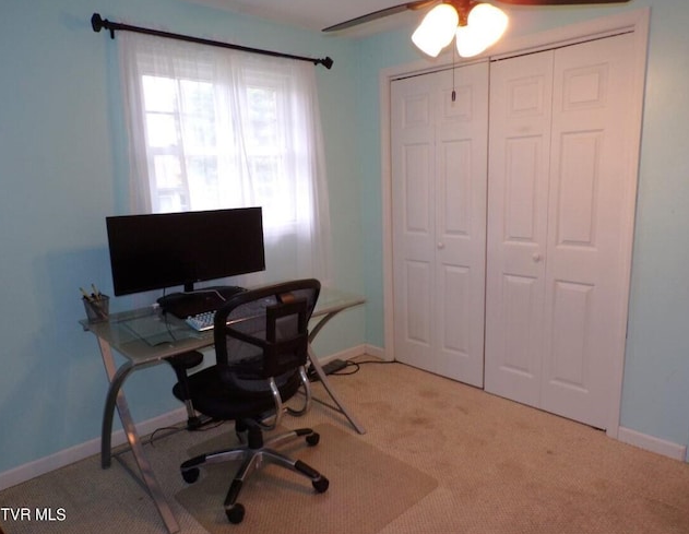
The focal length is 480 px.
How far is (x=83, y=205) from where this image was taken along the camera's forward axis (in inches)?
93.2

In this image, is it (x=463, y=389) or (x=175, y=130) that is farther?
(x=463, y=389)

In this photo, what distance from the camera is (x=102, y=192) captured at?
2.42 metres

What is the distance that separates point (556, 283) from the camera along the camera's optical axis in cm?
272

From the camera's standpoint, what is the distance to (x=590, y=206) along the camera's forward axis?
8.28 feet

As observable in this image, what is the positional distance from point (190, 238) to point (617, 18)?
233cm

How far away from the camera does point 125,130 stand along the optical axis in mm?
2416

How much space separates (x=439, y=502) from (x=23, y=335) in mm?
2049

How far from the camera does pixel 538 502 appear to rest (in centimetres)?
208

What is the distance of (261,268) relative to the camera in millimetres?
2816

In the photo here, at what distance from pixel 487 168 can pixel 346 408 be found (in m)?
1.65

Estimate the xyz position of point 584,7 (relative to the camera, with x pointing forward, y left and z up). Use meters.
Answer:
(2.37, -1.18, 1.28)

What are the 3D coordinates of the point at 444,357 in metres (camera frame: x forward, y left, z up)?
(3.35, -0.70, -0.63)

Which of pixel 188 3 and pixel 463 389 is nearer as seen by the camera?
pixel 188 3

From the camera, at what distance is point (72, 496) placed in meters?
2.22

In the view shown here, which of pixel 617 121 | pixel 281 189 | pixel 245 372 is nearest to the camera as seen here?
pixel 245 372

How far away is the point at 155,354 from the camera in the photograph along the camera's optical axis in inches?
74.2

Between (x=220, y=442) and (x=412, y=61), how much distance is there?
2602mm

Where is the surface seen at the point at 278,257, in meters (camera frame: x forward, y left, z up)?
(3.17, 0.43, 0.06)

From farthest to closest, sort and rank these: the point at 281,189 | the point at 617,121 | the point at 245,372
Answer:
the point at 281,189 → the point at 617,121 → the point at 245,372

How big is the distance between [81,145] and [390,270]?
6.97ft

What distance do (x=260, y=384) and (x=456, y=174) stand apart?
1846mm

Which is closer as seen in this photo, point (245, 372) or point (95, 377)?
point (245, 372)
